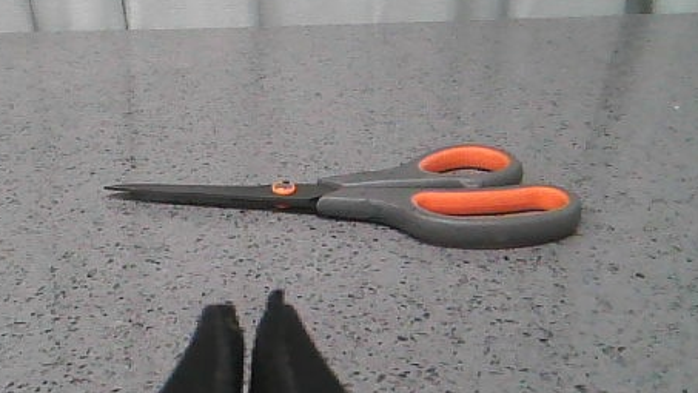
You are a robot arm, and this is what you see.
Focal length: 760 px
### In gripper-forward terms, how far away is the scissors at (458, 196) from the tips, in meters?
0.191 meters

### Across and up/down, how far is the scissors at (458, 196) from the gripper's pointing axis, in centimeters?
right by 9.0 centimeters, down by 6.0 centimeters

